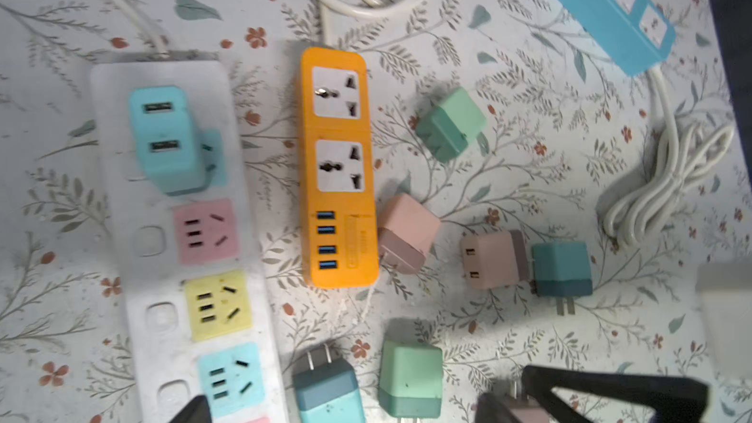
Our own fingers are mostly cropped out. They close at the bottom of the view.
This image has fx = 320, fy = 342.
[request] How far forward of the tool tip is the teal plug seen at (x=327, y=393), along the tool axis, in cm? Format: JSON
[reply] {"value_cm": 7.8}
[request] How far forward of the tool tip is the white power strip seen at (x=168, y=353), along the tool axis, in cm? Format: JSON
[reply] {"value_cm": 7.1}
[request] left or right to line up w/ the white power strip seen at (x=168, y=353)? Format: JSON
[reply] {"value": "left"}
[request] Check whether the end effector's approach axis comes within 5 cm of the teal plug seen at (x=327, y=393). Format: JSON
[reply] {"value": false}
